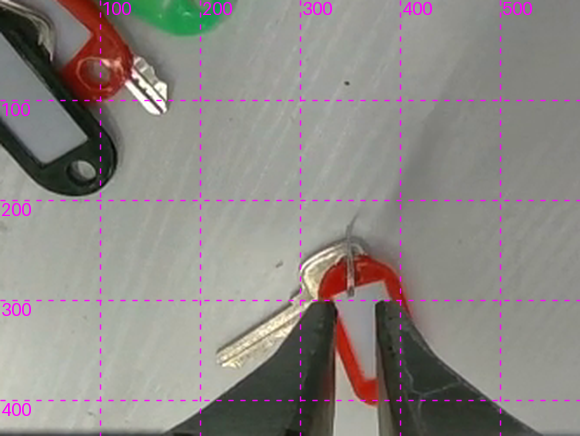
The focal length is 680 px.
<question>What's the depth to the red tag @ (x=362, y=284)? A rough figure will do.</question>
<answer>~178 millimeters</answer>
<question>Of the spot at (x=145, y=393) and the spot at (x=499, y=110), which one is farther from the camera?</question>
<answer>the spot at (x=145, y=393)</answer>
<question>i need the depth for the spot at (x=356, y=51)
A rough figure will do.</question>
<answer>~157 millimeters</answer>
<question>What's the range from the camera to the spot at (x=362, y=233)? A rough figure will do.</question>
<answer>~173 millimeters</answer>
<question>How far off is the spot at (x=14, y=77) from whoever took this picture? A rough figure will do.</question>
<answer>~157 millimeters</answer>
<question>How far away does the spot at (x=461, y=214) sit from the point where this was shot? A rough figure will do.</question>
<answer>~170 millimeters</answer>
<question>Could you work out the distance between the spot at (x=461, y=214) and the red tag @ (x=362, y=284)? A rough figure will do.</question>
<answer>~32 millimeters</answer>
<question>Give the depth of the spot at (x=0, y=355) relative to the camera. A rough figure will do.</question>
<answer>~191 millimeters</answer>
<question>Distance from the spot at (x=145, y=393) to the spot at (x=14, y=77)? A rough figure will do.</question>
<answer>~91 millimeters</answer>
